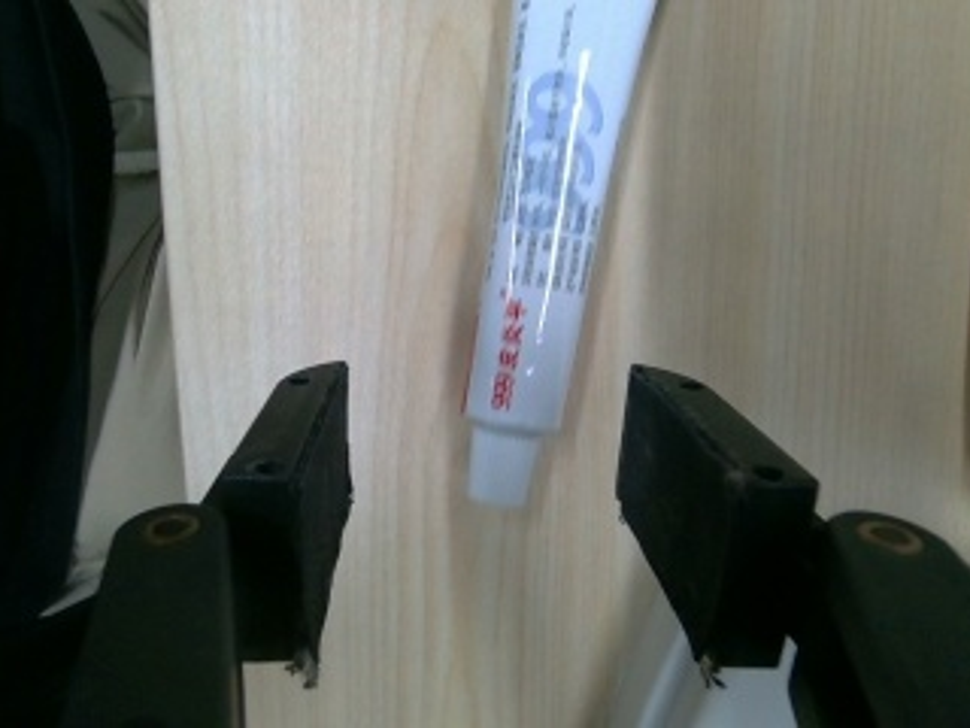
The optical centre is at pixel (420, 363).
The camera defines the axes x forward, y left, z up. What's the position of the white lid relative to it in centimeters?
(14.9, -1.9, -2.0)

in camera coordinates (x forward, y left, z up), what is the position of the white tube? use centimeters.
(13.1, -3.1, 6.5)

